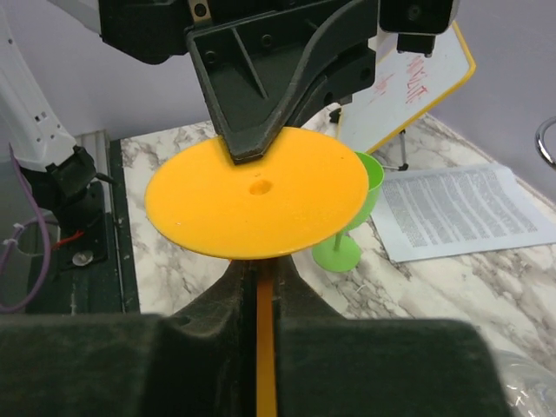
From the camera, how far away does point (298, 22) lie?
0.566 ft

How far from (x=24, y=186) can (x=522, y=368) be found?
0.553 m

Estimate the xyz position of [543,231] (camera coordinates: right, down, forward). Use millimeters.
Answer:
(438, 34, 561)

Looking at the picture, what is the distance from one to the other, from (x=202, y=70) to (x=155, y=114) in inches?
28.47

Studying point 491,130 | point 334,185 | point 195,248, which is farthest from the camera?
point 491,130

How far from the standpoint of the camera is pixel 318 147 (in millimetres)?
129

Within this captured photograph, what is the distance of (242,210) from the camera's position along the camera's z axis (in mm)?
106

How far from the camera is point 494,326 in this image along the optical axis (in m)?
0.451

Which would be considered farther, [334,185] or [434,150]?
[434,150]

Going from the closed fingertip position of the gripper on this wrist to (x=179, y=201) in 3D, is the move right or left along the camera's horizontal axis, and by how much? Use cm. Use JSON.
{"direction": "left", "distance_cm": 2.7}

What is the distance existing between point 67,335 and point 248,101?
13.0 cm

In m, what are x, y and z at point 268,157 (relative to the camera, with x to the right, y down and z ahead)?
(-0.005, -0.020, 0.128)

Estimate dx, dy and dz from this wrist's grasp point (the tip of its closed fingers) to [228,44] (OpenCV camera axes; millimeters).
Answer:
(-20, -102, 20)

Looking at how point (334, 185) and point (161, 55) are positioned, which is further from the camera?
point (161, 55)

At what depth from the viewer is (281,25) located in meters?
0.171

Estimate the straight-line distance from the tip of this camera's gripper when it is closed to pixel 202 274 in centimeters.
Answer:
38.9

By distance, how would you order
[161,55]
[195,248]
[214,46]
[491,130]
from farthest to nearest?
[491,130] → [161,55] → [214,46] → [195,248]

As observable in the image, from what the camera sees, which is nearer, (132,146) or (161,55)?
(161,55)

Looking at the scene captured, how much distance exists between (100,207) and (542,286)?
0.712 meters

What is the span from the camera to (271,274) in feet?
0.358

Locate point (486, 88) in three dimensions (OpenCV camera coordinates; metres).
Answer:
(0.413, -0.246, 0.674)

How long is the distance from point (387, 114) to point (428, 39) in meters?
0.381

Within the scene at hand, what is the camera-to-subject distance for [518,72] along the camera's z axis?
0.605 meters

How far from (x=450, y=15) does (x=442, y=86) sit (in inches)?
12.67

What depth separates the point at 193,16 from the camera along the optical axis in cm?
17.0

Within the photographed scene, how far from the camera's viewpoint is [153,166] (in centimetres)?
69.9

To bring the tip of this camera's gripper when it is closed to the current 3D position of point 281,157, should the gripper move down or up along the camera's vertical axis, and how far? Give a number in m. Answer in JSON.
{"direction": "up", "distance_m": 0.039}
